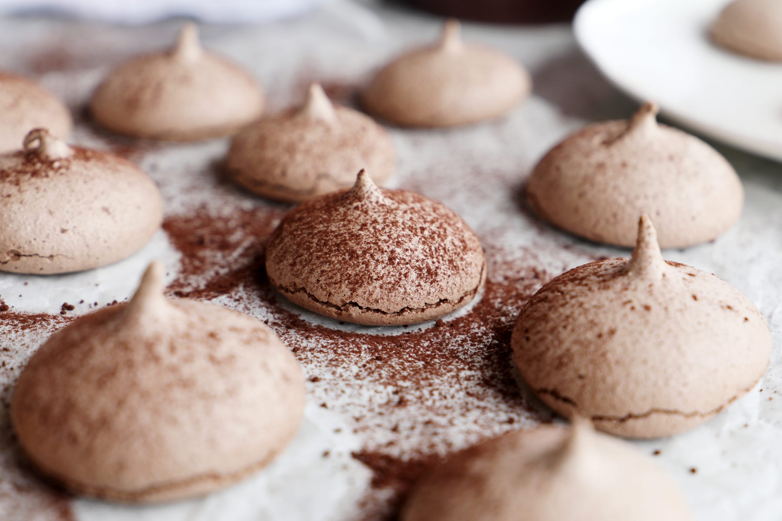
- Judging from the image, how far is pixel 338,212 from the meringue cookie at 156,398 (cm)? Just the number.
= 6.8
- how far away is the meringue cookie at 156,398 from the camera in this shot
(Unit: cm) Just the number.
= 18.9
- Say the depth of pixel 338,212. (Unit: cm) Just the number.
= 24.0
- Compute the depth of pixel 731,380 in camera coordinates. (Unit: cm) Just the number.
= 20.6
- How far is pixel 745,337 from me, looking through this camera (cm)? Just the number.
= 21.0
